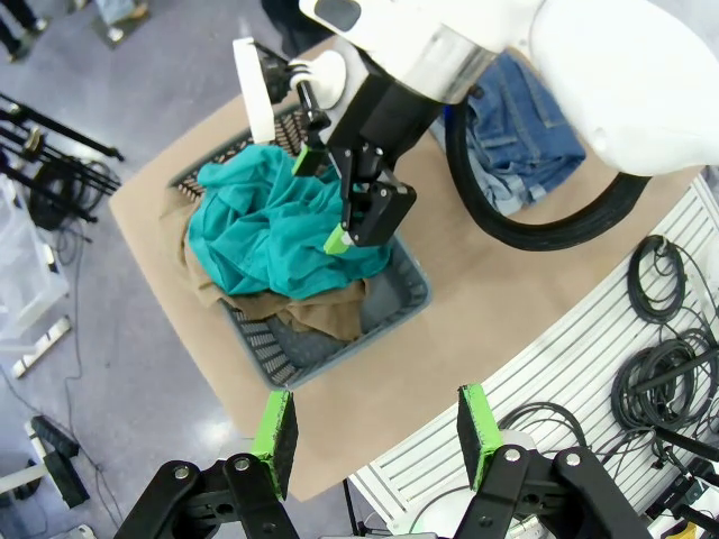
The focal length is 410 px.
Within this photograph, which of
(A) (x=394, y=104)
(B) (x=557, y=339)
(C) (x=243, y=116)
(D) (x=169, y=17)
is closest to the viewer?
(A) (x=394, y=104)

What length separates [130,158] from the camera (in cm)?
156.6

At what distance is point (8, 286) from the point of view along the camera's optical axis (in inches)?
58.49

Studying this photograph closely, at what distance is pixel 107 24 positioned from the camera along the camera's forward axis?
5.420 feet

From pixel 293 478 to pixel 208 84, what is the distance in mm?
1620

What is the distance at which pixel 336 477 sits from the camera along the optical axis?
0.559m

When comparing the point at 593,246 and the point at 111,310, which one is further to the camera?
the point at 111,310

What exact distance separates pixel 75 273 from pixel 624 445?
6.721ft

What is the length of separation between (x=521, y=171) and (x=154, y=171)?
1.902 feet

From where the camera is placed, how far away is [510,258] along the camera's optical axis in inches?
23.01

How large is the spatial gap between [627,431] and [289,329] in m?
0.700

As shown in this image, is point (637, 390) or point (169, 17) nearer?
point (637, 390)

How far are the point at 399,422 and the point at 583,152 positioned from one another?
49.3 centimetres

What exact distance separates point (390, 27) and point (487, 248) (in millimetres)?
422

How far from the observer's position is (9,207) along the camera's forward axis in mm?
1445

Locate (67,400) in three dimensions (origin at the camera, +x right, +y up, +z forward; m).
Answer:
(-1.335, -0.597, 1.477)

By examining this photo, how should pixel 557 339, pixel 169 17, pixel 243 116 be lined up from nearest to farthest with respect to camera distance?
pixel 243 116, pixel 557 339, pixel 169 17

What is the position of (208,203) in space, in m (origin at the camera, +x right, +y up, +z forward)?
(-0.177, 0.079, 0.458)

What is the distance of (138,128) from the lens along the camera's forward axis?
1577 millimetres

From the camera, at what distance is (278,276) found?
1.321 ft

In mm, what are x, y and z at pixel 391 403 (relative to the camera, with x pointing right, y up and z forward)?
(47, -192, 569)

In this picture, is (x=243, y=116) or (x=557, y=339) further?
(x=557, y=339)

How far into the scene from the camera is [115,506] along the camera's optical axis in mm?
1406
